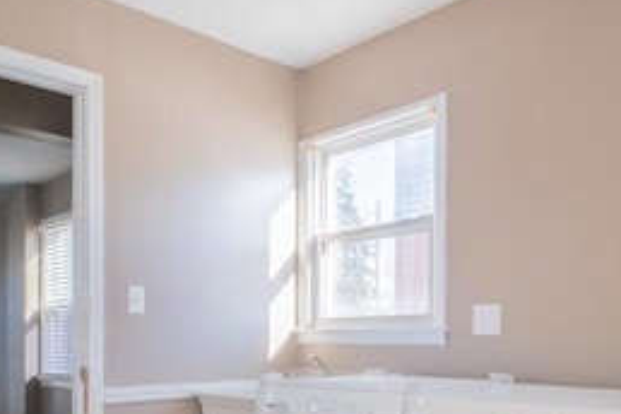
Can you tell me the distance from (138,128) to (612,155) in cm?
184

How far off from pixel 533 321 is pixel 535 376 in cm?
20

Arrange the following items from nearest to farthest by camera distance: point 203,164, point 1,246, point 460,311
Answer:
1. point 460,311
2. point 203,164
3. point 1,246

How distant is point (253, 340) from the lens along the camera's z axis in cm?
310

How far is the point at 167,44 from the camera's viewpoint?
302cm

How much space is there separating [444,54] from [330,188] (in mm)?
857

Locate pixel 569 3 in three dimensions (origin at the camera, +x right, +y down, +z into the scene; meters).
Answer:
(0.92, -0.69, 2.43)

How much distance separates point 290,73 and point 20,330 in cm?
400

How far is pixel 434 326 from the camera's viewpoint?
2.66m

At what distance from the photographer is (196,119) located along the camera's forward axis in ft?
10.0

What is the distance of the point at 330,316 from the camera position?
10.4 feet

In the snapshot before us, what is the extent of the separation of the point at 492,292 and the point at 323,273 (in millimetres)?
1016

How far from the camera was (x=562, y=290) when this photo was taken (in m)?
2.26

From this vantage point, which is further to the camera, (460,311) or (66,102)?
(66,102)

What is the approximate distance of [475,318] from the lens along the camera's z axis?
250 cm

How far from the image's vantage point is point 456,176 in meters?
2.69

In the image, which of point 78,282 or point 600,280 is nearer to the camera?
point 600,280

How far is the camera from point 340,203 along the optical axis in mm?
3262

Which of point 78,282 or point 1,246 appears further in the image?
point 1,246

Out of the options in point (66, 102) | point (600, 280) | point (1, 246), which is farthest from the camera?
point (1, 246)

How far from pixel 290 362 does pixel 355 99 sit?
1.31 metres

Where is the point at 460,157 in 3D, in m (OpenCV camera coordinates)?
(0.62, -0.18, 2.69)

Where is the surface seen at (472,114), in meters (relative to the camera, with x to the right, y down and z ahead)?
(0.65, -0.34, 2.67)
